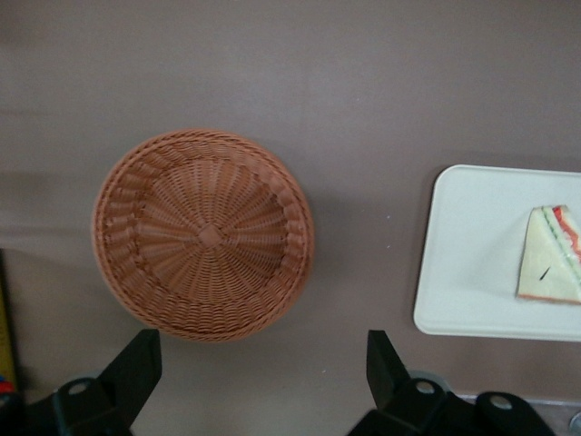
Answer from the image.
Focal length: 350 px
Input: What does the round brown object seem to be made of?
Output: Woven wicker
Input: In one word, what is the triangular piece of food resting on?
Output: Tray
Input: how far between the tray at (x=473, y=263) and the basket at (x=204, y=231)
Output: Approx. 40.7 centimeters
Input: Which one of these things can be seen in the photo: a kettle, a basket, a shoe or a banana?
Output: Basket
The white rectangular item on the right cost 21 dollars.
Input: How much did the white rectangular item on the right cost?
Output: It cost 21 dollars.
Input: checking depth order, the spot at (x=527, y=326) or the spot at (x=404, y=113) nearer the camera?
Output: The spot at (x=404, y=113)
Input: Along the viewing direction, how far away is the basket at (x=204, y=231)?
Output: Approx. 51.1 centimeters
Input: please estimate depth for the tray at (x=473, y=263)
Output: Approx. 53.4 centimeters
